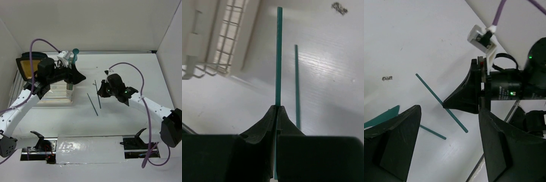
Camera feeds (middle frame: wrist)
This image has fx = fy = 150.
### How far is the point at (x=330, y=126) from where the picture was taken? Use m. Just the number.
0.256

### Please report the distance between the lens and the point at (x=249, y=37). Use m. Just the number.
0.314

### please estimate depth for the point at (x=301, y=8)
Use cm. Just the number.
27.2

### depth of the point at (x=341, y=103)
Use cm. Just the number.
24.5

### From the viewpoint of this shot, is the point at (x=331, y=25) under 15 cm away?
No

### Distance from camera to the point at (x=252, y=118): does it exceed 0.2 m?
Yes

